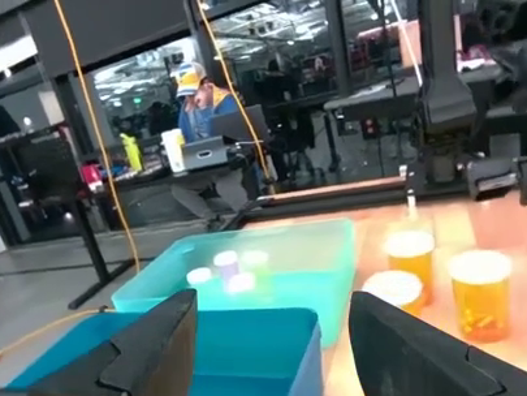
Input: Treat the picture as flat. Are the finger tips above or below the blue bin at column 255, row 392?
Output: above
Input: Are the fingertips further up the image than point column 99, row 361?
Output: yes
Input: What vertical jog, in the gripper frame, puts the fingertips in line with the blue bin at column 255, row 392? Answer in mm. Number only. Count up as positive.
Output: -206
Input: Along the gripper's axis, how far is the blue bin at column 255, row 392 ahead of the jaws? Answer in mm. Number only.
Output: 215
